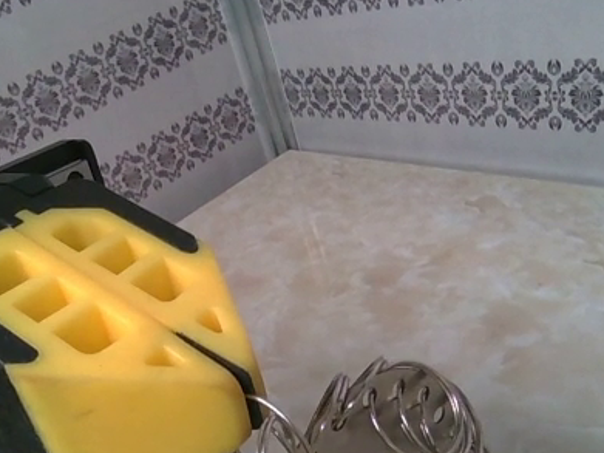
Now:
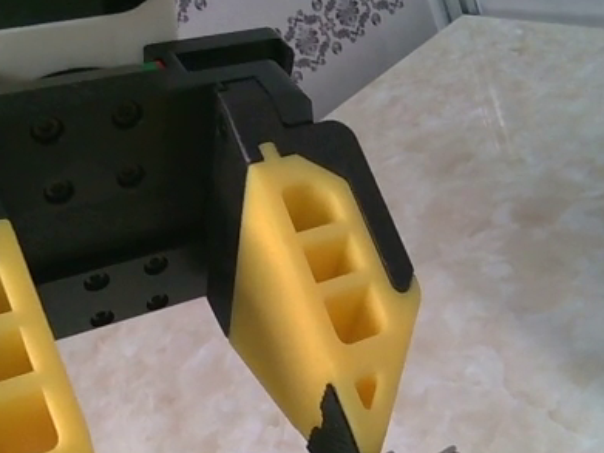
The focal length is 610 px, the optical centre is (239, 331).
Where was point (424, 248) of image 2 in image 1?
[298, 308]
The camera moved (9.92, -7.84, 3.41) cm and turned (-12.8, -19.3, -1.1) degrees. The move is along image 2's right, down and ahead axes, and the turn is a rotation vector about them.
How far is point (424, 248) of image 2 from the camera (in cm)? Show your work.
Match in image 1: (298, 308)
Lens distortion: small
Without the rotation = (298, 308) rotated by (12.8, 19.3, 1.1) degrees = (531, 161)
Disparity in x = 531 - 424 = 107 px
Pixels from centre = 531 - 239 = 292 px
Depth = (focal length · move right - pixels from centre · move ahead) / disparity = (610 · 9.92 - 292 · 3.41) / 107 = (6051.2 - 995.72) / 107 = 5055.48 / 107 = 47.2 cm
